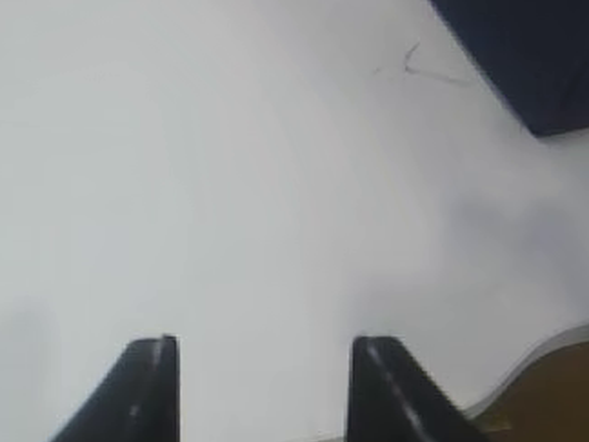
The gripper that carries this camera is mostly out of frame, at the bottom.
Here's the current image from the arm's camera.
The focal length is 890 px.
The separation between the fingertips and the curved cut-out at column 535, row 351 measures 0.261 metres.
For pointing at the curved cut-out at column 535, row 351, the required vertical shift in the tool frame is down.
